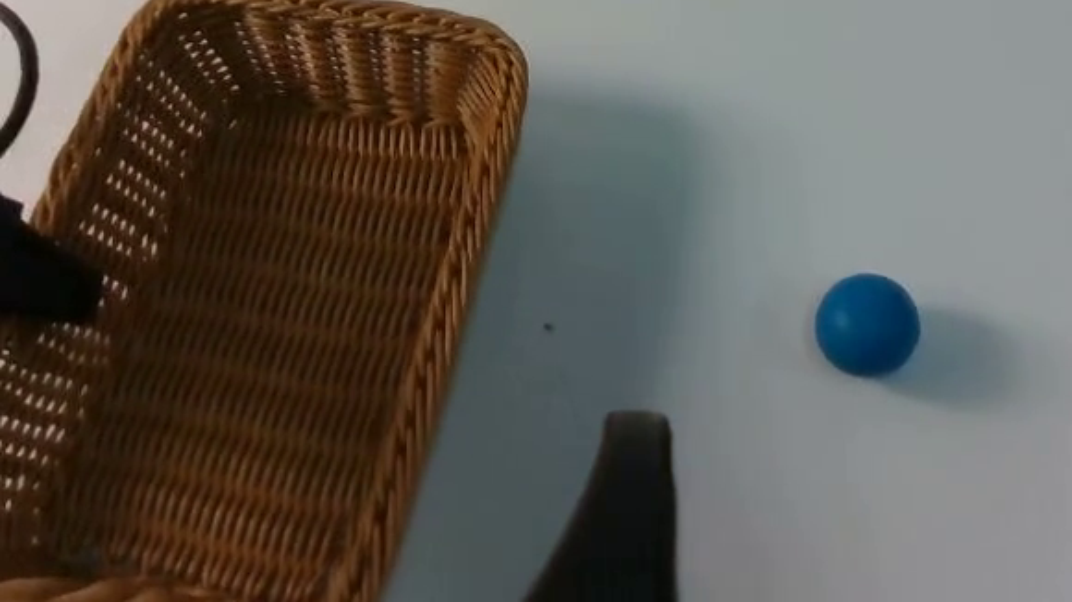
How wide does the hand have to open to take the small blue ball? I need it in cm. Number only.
4.2

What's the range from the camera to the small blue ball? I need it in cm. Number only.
47.1

